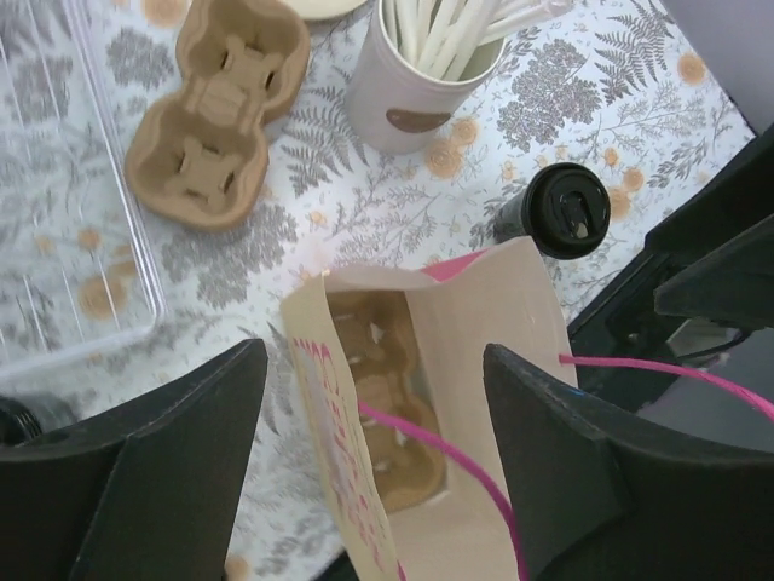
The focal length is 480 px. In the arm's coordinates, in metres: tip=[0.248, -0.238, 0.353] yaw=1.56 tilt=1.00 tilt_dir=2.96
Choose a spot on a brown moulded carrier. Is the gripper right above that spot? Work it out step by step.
Brown moulded carrier: at (197, 157)
Where the gripper would land: (292, 346)
Gap right in the image ≈ -0.092 m
Gap up in the image ≈ 0.171 m
Image right, in the arm's axes = (cos(yaw), sin(yaw)) = (cos(1.56), sin(1.56)) = (0.011, 1.000)
Image up, in the arm's axes = (-sin(yaw), cos(yaw)) = (-1.000, 0.011)
Move = gap right · image right + gap up · image up = -0.092 · (0.011, 1.000) + 0.171 · (-1.000, 0.011) = (-0.172, -0.090) m
Target = tip + move = (0.248, -0.238) + (-0.172, -0.090) = (0.076, -0.328) m
Distance to move = √((-0.172)² + (-0.090)²) = 0.194 m
Lined up (within 0.02 m)? 0.194 ≥ 0.02, so no
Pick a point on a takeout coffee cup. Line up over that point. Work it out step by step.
Takeout coffee cup: at (399, 105)
Where the gripper would land: (292, 346)
Gap right in the image ≈ 0.077 m
Gap up in the image ≈ 0.203 m
Image right, in the arm's axes = (cos(yaw), sin(yaw)) = (cos(1.56), sin(1.56)) = (0.011, 1.000)
Image up, in the arm's axes = (-sin(yaw), cos(yaw)) = (-1.000, 0.011)
Move = gap right · image right + gap up · image up = 0.077 · (0.011, 1.000) + 0.203 · (-1.000, 0.011) = (-0.202, 0.079) m
Target = tip + move = (0.248, -0.238) + (-0.202, 0.079) = (0.046, -0.159) m
Distance to move = √((-0.202)² + 0.079²) = 0.217 m
Already lined up (within 0.02 m)? 0.217 ≥ 0.02, so no
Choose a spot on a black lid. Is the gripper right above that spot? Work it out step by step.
Black lid: at (565, 206)
Where the gripper would land: (292, 346)
Gap right in the image ≈ 0.231 m
Gap up in the image ≈ 0.125 m
Image right, in the arm's axes = (cos(yaw), sin(yaw)) = (cos(1.56), sin(1.56)) = (0.011, 1.000)
Image up, in the arm's axes = (-sin(yaw), cos(yaw)) = (-1.000, 0.011)
Move = gap right · image right + gap up · image up = 0.231 · (0.011, 1.000) + 0.125 · (-1.000, 0.011) = (-0.122, 0.232) m
Target = tip + move = (0.248, -0.238) + (-0.122, 0.232) = (0.126, -0.006) m
Distance to move = √((-0.122)² + 0.232²) = 0.262 m
Lined up (within 0.02 m)? 0.262 ≥ 0.02, so no
